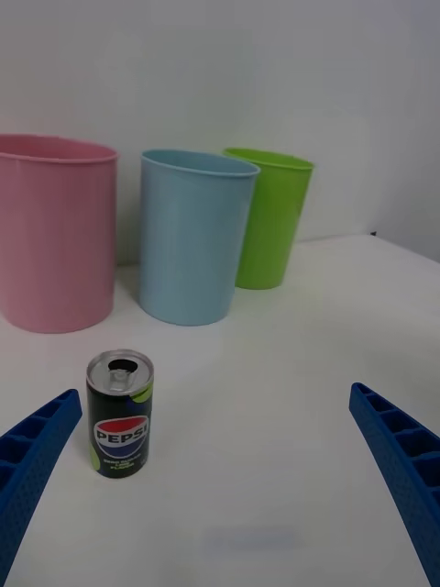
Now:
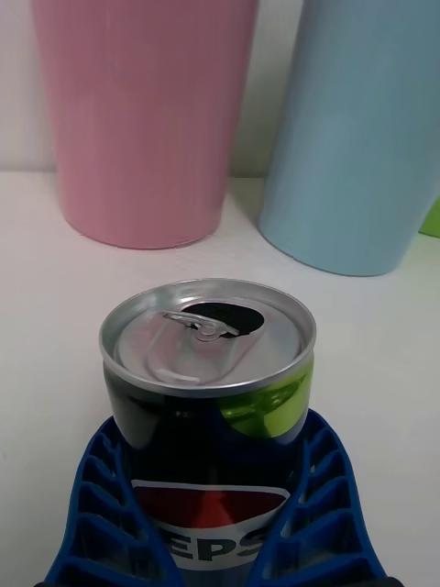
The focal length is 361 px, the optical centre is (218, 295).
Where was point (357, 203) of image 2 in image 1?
[189, 285]
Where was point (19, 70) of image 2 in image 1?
out of view
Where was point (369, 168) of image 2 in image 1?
[189, 267]
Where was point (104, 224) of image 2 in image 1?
[38, 321]
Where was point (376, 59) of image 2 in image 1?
[177, 220]
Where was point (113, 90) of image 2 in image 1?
[39, 251]
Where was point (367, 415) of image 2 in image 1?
[202, 396]
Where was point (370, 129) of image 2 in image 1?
[184, 250]
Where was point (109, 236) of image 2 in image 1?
[42, 327]
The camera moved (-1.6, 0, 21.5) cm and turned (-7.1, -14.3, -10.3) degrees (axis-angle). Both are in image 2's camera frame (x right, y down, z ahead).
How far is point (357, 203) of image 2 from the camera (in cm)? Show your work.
In image 1: (189, 285)
Lens distortion: small
With the camera's turn undone = (189, 285) rotated by (7.1, 14.3, 10.3) degrees = (286, 243)
Disparity in x = 286 - 357 = -71 px
Pixels from centre = 286 - 218 = 68 px
Depth = (focal length · move right - pixels from centre · move ahead) / disparity = (361 · (-1.6) - 68 · 21.5) / (-71) = (-577.6 - 1462) / (-71) = -2039.6 / (-71) = 28.7 cm
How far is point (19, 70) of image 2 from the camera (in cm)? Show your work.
In image 1: out of view, so can't triangulate
Depth by eye ≈ 33.6 cm
